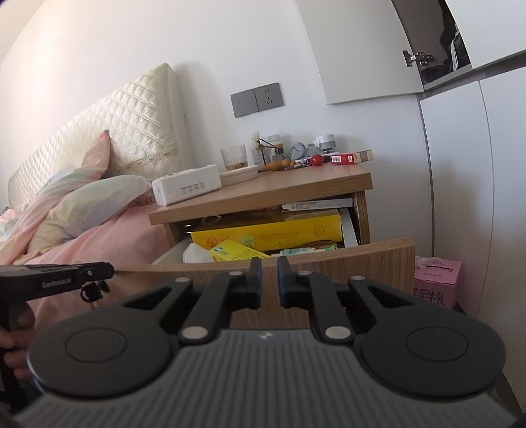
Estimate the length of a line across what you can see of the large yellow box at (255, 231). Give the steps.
True size ≈ 26.7 cm
Opposite edges: (191, 238), (340, 223)
Size in pixels = √((340 − 191)² + (238 − 223)²) = 150 px
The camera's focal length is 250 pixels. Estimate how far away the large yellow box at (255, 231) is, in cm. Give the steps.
Depth = focal length × true size ÷ size in pixels = 250 × 26.7 ÷ 150 = 44.5 cm
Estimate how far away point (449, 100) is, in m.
0.463
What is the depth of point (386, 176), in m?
0.745
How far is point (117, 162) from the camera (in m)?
0.760
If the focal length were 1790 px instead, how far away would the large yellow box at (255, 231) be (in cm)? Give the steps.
Depth = focal length × true size ÷ size in pixels = 1790 × 26.7 ÷ 150 = 318.6 cm
